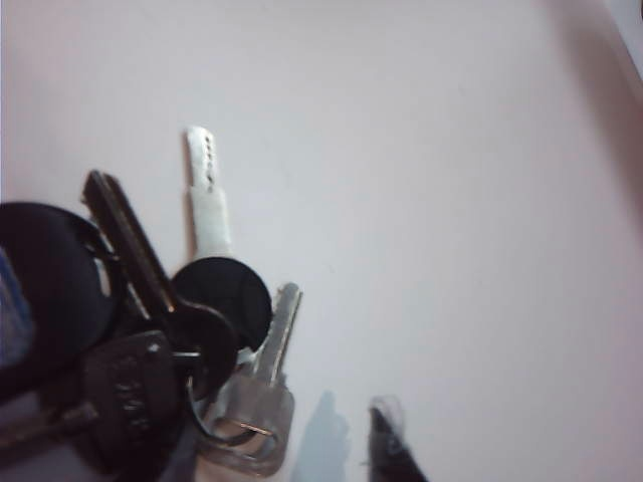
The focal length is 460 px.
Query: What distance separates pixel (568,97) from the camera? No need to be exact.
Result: The camera is 10 inches from pixel (568,97).
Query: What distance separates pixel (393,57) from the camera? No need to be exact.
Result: The camera is 7 inches from pixel (393,57).
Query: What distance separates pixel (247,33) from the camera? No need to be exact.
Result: The camera is 6 inches from pixel (247,33).
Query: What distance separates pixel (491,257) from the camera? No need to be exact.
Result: The camera is 7 inches from pixel (491,257).
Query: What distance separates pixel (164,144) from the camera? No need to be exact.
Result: The camera is 5 inches from pixel (164,144).
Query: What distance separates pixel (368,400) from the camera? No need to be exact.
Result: The camera is 5 inches from pixel (368,400).
